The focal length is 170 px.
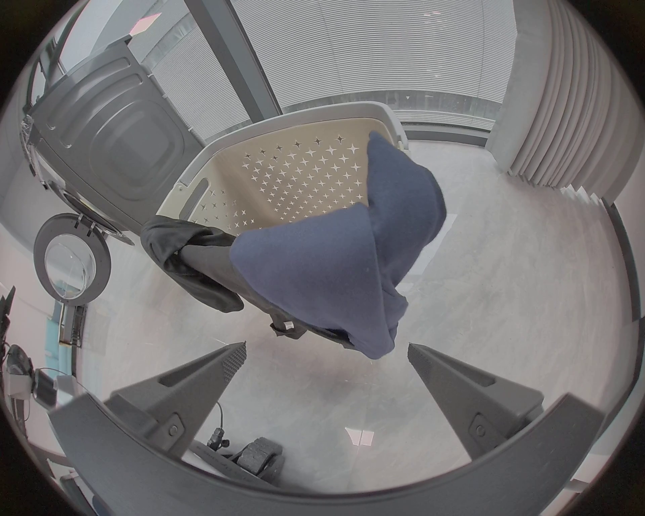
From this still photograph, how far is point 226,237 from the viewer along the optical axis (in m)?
0.29

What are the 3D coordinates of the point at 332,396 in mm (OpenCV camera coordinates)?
(23, 328, 343)

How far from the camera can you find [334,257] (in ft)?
0.31

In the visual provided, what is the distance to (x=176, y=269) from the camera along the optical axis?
196 mm

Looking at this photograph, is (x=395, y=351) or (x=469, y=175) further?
(x=469, y=175)

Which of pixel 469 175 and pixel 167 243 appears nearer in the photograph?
pixel 167 243

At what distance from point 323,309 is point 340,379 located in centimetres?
34.3

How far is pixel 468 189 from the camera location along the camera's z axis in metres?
0.48

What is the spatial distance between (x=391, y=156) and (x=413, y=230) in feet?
0.15

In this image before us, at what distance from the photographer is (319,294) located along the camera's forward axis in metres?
0.11

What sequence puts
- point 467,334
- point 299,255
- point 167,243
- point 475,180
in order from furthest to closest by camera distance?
point 475,180, point 467,334, point 167,243, point 299,255

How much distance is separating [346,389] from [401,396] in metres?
0.13

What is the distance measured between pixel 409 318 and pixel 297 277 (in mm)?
375

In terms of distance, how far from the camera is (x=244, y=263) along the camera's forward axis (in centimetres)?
11.9

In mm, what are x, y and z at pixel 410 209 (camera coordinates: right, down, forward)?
(47, -26, 87)

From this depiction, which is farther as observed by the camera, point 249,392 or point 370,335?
point 249,392

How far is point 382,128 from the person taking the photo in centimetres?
19.5

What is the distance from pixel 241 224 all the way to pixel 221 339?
0.37 metres

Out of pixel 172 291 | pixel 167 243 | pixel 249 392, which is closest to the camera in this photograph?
pixel 167 243

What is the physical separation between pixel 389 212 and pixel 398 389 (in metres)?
0.42

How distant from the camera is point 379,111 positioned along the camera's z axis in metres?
0.19

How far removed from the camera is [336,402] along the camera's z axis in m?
0.34

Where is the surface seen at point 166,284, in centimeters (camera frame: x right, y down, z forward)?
(-76.5, 13.1, 66.9)
